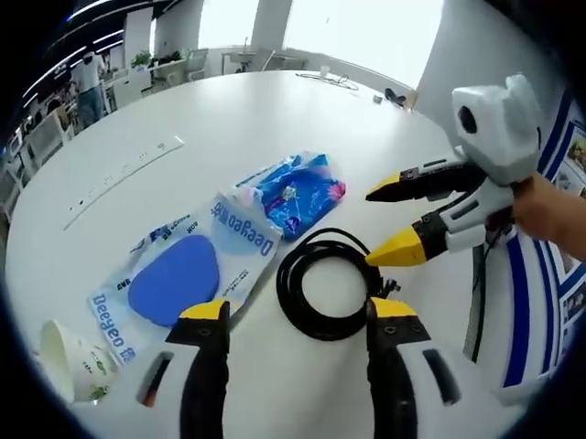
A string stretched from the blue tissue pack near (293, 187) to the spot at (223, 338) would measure 19.3 cm.
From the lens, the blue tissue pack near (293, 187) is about 23.9 cm away.
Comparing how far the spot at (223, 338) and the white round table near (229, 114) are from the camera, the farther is the white round table near (229, 114).
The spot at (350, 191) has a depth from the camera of 28.6 cm.
